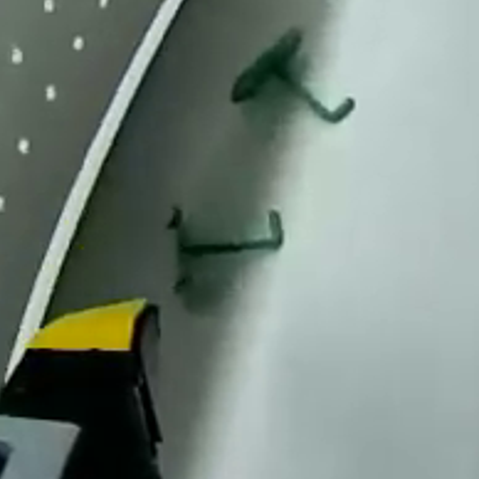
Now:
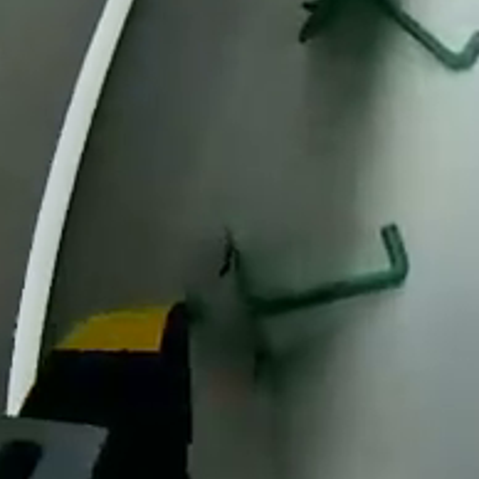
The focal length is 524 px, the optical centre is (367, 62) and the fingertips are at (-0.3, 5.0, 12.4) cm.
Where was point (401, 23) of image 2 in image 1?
[299, 94]
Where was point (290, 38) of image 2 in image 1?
[230, 101]
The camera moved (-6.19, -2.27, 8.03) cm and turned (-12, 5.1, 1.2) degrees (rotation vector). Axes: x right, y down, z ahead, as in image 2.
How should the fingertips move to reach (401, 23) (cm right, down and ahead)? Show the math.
Same point in image 1: (299, 94)
Lens distortion: small
With the camera's turn undone = (299, 94) rotated by (12, -5.1, -1.2) degrees = (249, -15)
Shift in x = 249 − 401 = -152 px
Pixels from centre = 249 − 367 = -118 px
Depth = (focal length × move right − pixels from centre × move ahead) ÷ shift = (524 × (-6.19) − (-118) × 8.03) ÷ (-152) = (-3243.56 − (-947.54)) ÷ (-152) = -2296.02 ÷ (-152) = 15.1 cm
Right of the camera = (x − centre x) × depth ÷ focal length = (401 − 367) × 15.1 ÷ 524 = 1.0 cm
Down from the camera = (y − centre y) × depth ÷ focal length = (23 − 62) × 15.1 ÷ 524 = -1.1 cm
From the fingertips = (right, down, depth) − fingertips = (1.0, -1.1, 15.1) − (-0.3, 5.0, 12.4) = (1.3, -6.1, 2.7) cm
Between the fingers? no
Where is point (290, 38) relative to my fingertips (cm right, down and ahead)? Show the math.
Same point in image 1: (230, 101)
Lens distortion: small
With the camera's turn undone = (230, 101) rotated by (12, -5.1, -1.2) degrees = (177, -6)
Shift in x = 177 − 290 = -113 px
Pixels from centre = 177 − 367 = -190 px
Depth = (focal length × move right − pixels from centre × move ahead) ÷ shift = (524 × (-6.19) − (-190) × 8.03) ÷ (-113) = (-3243.56 − (-1525.7)) ÷ (-113) = -1717.86 ÷ (-113) = 15.2 cm
Right of the camera = (x − centre x) × depth ÷ focal length = (290 − 367) × 15.2 ÷ 524 = -2.2 cm
Down from the camera = (y − centre y) × depth ÷ focal length = (38 − 62) × 15.2 ÷ 524 = -0.7 cm
From the fingertips = (right, down, depth) − fingertips = (-2.2, -0.7, 15.2) − (-0.3, 5.0, 12.4) = (-1.9, -5.7, 2.8) cm
Between the fingers? no
